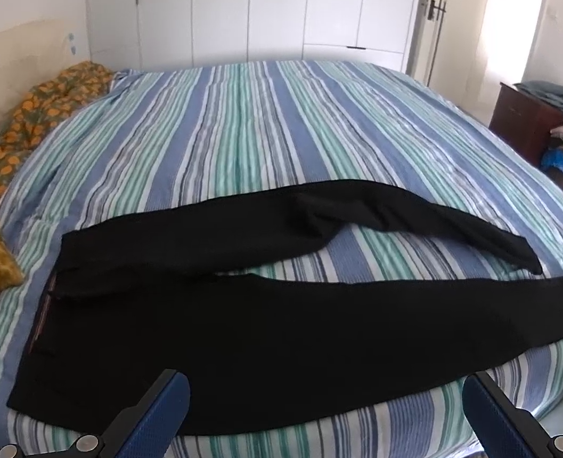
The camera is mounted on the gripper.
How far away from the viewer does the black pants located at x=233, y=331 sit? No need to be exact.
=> 37 cm.
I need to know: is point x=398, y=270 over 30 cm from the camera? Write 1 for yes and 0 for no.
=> 1
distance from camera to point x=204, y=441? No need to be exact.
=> 27 cm.
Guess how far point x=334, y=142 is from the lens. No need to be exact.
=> 80 cm.
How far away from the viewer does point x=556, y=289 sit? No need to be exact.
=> 41 cm.
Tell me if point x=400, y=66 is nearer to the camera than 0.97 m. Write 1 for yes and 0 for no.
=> 0
